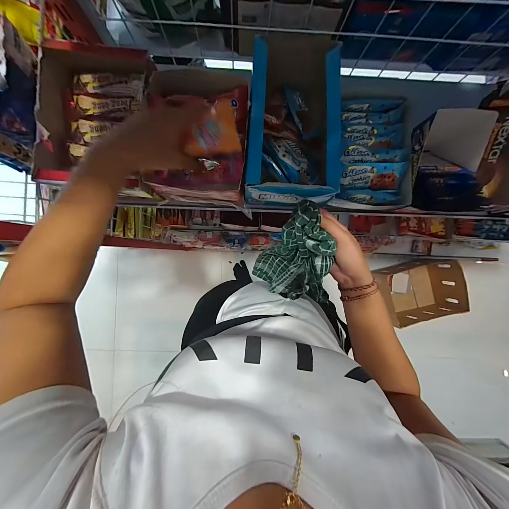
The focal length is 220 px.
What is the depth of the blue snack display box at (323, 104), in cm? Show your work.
Opposite edges: (296, 35), (289, 207)
Physical size ≈ 29.5 cm
Size in pixels = √((296 − 289)² + (207 − 35)²) = 172 px
Distance from the camera = focal length × physical size ÷ size in pixels = 220 × 29.5 ÷ 172 = 37.7 cm
